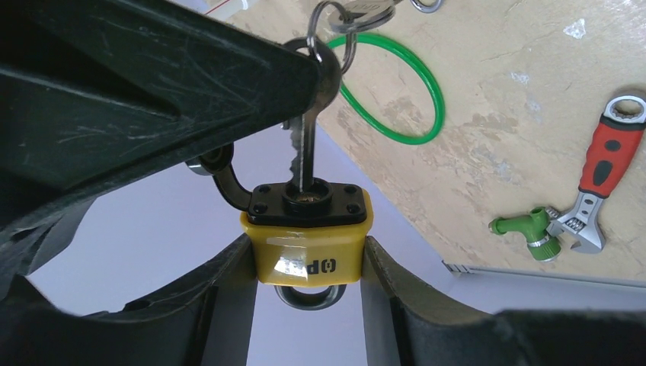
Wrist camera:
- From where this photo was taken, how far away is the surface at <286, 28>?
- 58.3 centimeters from the camera.
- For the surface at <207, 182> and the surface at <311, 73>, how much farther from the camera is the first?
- 62.3 centimeters behind.
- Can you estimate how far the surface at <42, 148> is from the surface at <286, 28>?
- They're about 57.5 centimeters apart.
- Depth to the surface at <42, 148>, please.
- The depth is 7.6 centimeters.
